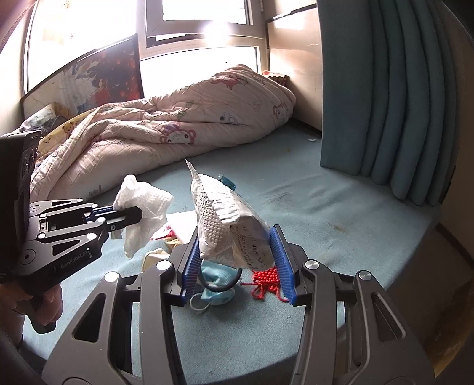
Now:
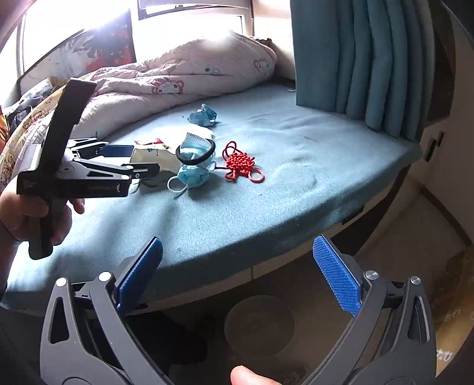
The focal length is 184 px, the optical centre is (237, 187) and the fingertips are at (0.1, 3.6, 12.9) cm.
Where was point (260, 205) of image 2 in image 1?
[288, 330]
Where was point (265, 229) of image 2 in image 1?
[291, 355]
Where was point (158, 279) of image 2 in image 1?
out of view
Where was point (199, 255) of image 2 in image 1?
[230, 377]
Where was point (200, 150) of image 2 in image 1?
[224, 271]
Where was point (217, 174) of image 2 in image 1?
[243, 289]
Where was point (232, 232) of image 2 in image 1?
[261, 359]
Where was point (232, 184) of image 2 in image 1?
[259, 304]
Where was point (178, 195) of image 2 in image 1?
[202, 312]
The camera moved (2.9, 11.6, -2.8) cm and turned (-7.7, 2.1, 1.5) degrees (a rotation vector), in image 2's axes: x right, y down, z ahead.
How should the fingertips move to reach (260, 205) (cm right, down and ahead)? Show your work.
Same point in image 1: (288, 330)
Lens distortion: too large to triangulate
Depth ≈ 20.1 cm
Right of the camera = (x - centre x) · depth / focal length = (260 - 237) · 20.1 / 184 = 2.5 cm
Down from the camera = (y - centre y) · depth / focal length = (205 - 187) · 20.1 / 184 = 2.0 cm
Offset = (right, down, depth) - fingertips = (2.5, 2.0, 20.1) - (0.1, 3.6, 12.9) = (2.4, -1.6, 7.2) cm
Would the fingertips close on that exact spot? no
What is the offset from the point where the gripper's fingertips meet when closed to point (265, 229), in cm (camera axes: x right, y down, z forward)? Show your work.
Same point in image 1: (291, 355)
Lens distortion: too large to triangulate
Depth ≈ 17.8 cm
Right of the camera = (x - centre x) · depth / focal length = (265 - 237) · 17.8 / 184 = 2.7 cm
Down from the camera = (y - centre y) · depth / focal length = (229 - 187) · 17.8 / 184 = 4.1 cm
Offset = (right, down, depth) - fingertips = (2.7, 4.1, 17.8) - (0.1, 3.6, 12.9) = (2.6, 0.5, 4.9) cm
Would the fingertips close on that exact spot? no
